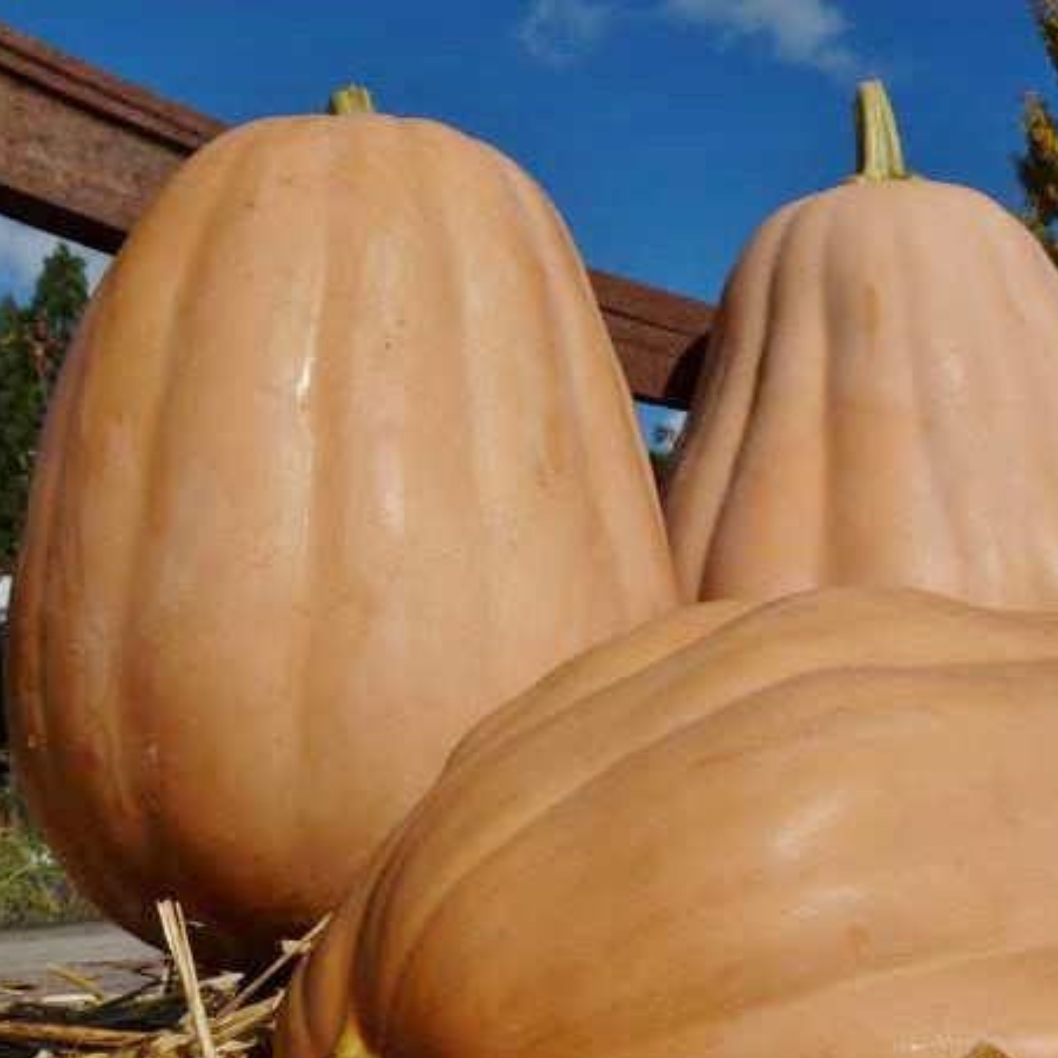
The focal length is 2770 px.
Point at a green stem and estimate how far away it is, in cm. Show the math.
Pixel: (875, 135)
Edges: (868, 81), (885, 179)
Span in the image = √((885 − 868)² + (179 − 81)²) = 99 px
Physical span ≈ 6.7 cm
Distance from the camera = focal length × physical span ÷ span in the image = 2770 × 6.7 ÷ 99 = 187.5 cm
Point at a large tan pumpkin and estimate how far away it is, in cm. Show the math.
Pixel: (313, 516)
Edges: (137, 932), (469, 142)
Span in the image = √((469 − 137)² + (932 − 142)²) = 857 px
Physical span ≈ 44.8 cm
Distance from the camera = focal length × physical span ÷ span in the image = 2770 × 44.8 ÷ 857 = 144.8 cm
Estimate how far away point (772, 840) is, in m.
1.113
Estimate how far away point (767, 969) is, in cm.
110.0
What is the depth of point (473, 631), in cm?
142.8
